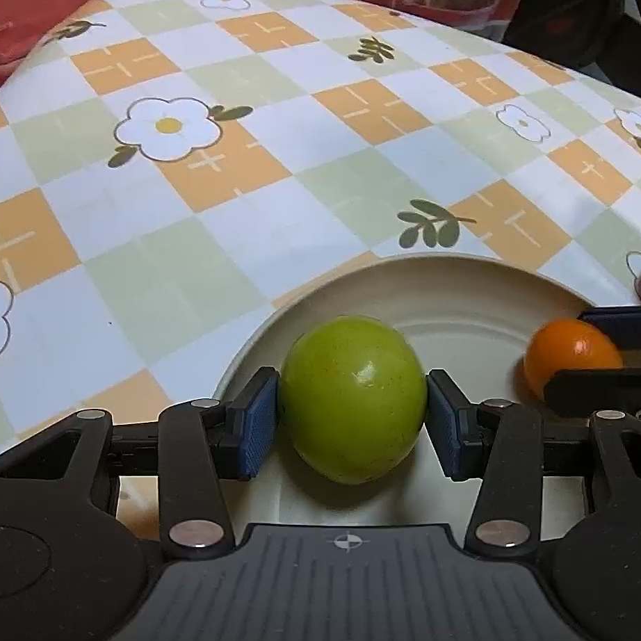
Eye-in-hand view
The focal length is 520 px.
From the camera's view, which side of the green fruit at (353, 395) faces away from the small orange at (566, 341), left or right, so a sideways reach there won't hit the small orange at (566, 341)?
left

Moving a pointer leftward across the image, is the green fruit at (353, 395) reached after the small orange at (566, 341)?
yes

